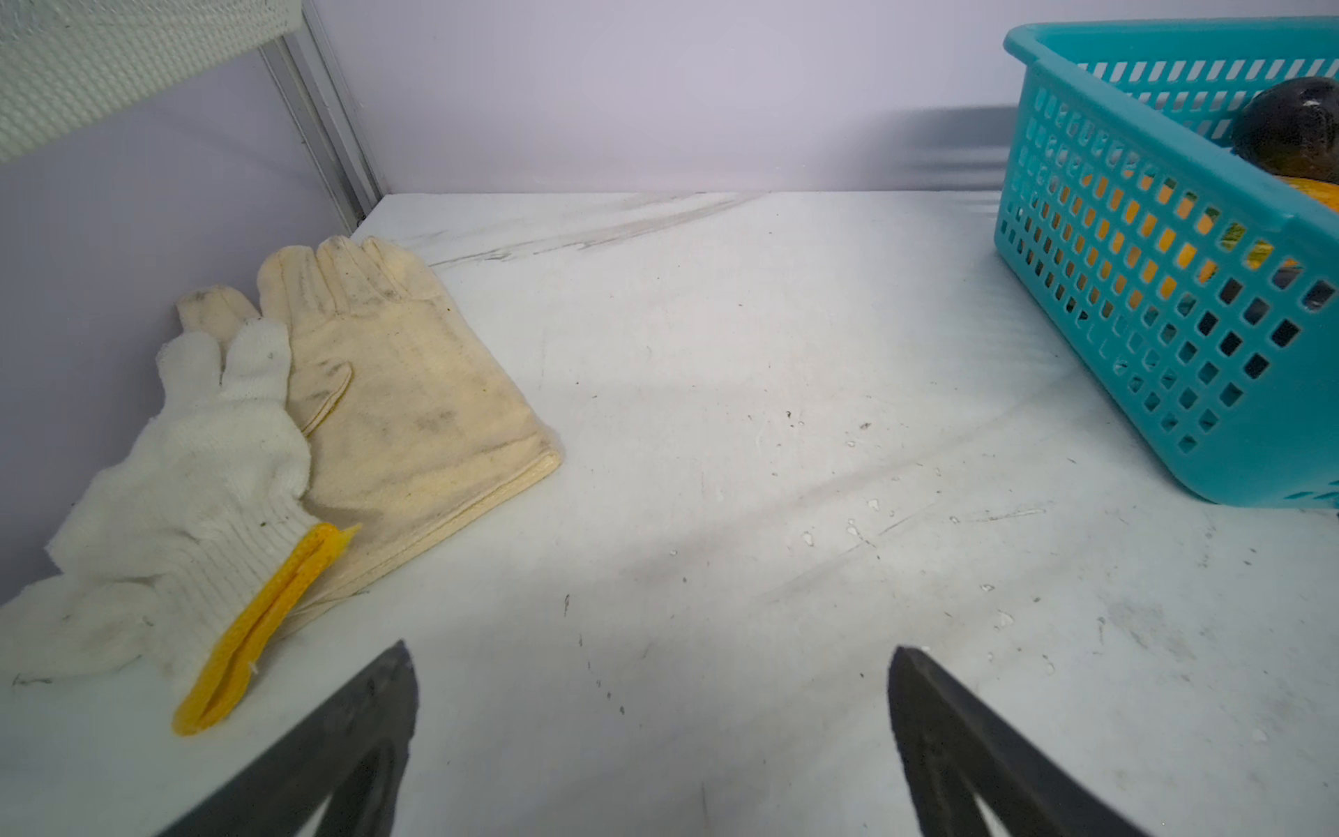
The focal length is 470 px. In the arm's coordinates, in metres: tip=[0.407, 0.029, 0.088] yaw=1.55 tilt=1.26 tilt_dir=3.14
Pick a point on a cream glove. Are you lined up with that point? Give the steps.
Cream glove: at (406, 392)
Going straight down, the gripper lands at: (665, 764)
Offset right in the picture ~ -0.128 m
Offset up in the picture ~ 0.148 m
Picture right, in the arm's axes = (cos(yaw), sin(yaw)) = (cos(1.55), sin(1.55)) = (0.021, 1.000)
Picture up, in the arm's axes = (-sin(yaw), cos(yaw)) = (-1.000, 0.021)
Move = offset right * picture right + offset up * picture up = -0.128 * (0.021, 1.000) + 0.148 * (-1.000, 0.021) = (-0.151, -0.125) m
Target = tip + move = (0.407, 0.029) + (-0.151, -0.125) = (0.256, -0.096) m
Length of the move = sqrt((-0.151)**2 + (-0.125)**2) = 0.196 m
Lined up (within 0.02 m)? 0.196 >= 0.02, so no
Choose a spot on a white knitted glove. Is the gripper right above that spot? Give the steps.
White knitted glove: at (197, 493)
Going straight down, the gripper lands at: (665, 764)
Offset right in the picture ~ -0.188 m
Offset up in the picture ~ 0.085 m
Picture right, in the arm's axes = (cos(yaw), sin(yaw)) = (cos(1.55), sin(1.55)) = (0.021, 1.000)
Picture up, in the arm's axes = (-sin(yaw), cos(yaw)) = (-1.000, 0.021)
Move = offset right * picture right + offset up * picture up = -0.188 * (0.021, 1.000) + 0.085 * (-1.000, 0.021) = (-0.089, -0.186) m
Target = tip + move = (0.407, 0.029) + (-0.089, -0.186) = (0.318, -0.157) m
Length of the move = sqrt((-0.089)**2 + (-0.186)**2) = 0.206 m
Lined up (within 0.02 m)? 0.206 >= 0.02, so no
